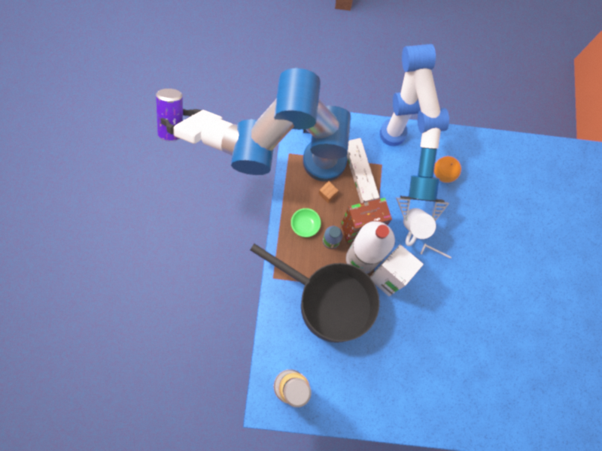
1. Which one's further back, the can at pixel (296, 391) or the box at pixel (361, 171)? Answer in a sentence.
Depth comparison of the can at pixel (296, 391) and the box at pixel (361, 171): the farther is the box.
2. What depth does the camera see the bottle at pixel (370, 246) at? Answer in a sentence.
The image puts the bottle at pixel (370, 246) at a depth of 4.1ft.
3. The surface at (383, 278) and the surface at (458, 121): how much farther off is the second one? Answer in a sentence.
The front-to-back separation from the surface at (383, 278) back to the surface at (458, 121) is 3.4ft.
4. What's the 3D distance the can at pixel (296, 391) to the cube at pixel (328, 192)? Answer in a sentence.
The cube at pixel (328, 192) lies at a distance from the can at pixel (296, 391) of about 2.2ft.
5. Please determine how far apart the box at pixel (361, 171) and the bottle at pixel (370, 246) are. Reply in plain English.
Straight-line distance, the box at pixel (361, 171) to the bottle at pixel (370, 246): 1.2ft.
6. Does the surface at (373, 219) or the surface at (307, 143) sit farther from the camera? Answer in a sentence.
In this photo, of the surface at (373, 219) and the surface at (307, 143), the more distant one is the surface at (307, 143).
